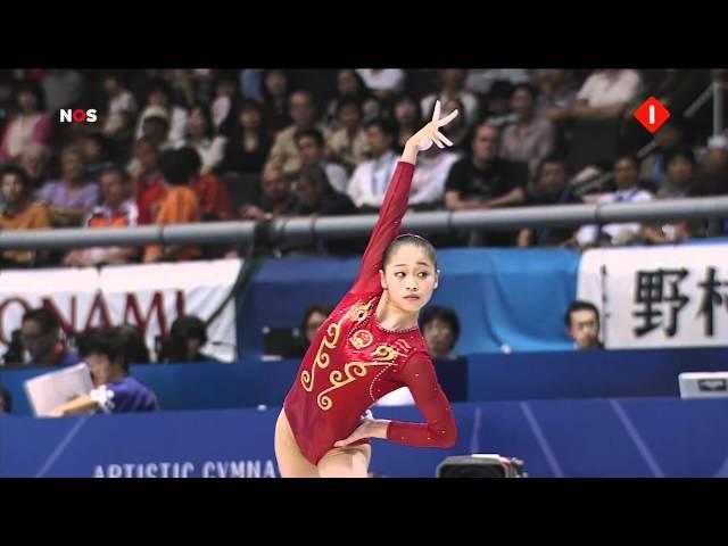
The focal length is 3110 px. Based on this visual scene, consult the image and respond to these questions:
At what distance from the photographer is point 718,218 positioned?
1759 cm

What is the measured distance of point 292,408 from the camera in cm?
1188

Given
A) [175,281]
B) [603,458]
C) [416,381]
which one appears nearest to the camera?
[416,381]

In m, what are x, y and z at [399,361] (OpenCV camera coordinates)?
(0.13, 0.33, 11.49)

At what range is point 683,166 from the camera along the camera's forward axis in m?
18.6

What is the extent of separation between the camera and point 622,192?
18562 mm

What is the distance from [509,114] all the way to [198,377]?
4.16m

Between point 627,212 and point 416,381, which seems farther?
point 627,212

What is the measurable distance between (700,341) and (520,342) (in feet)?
4.46

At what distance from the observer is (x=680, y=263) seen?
1706 centimetres

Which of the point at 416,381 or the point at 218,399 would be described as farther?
the point at 218,399

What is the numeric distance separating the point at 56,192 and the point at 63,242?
189 cm

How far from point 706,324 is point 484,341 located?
65.1 inches

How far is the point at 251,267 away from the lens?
18656 millimetres

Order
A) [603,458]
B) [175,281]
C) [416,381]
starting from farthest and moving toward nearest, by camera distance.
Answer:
[175,281]
[603,458]
[416,381]

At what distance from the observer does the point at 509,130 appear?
20156 mm

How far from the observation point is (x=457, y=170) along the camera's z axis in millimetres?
19562

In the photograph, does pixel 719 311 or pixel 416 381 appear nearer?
pixel 416 381

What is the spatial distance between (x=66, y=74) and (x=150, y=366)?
5.47 meters

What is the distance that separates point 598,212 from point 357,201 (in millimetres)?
2740

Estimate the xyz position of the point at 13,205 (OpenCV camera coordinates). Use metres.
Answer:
(-2.27, -0.44, 20.09)

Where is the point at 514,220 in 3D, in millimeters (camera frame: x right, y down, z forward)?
(852, -299, 17594)

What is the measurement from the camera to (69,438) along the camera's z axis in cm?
1597
